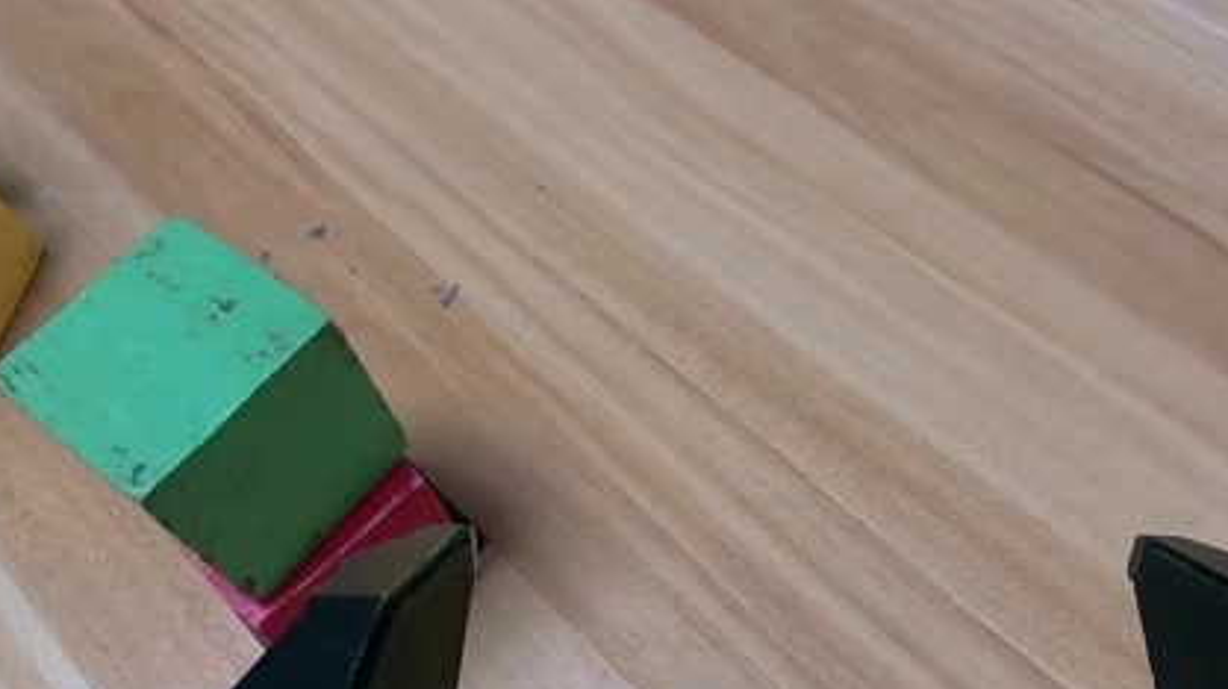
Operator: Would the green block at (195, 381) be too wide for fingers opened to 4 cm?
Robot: Yes
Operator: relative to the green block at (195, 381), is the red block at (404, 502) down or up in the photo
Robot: Down
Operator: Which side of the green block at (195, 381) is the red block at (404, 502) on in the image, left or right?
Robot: Right
